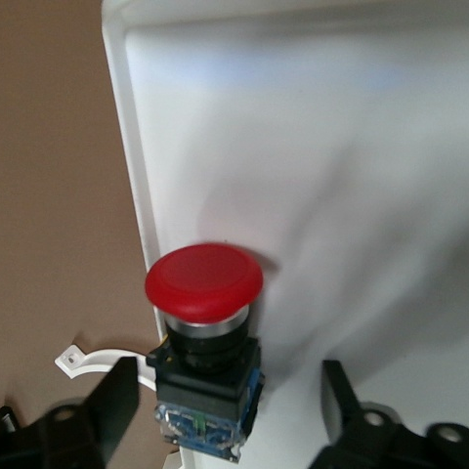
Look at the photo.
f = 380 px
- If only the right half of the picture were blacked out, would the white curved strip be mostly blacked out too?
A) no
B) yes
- A
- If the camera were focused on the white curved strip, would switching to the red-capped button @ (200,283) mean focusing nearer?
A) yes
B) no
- A
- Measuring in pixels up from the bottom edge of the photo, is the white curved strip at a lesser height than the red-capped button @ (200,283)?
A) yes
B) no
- A
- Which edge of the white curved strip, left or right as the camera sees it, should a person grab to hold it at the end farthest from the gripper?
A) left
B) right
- A
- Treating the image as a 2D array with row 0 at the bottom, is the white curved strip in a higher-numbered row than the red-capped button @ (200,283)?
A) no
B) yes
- A
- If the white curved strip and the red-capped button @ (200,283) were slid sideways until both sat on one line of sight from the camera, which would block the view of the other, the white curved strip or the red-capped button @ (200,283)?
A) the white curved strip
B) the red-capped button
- B
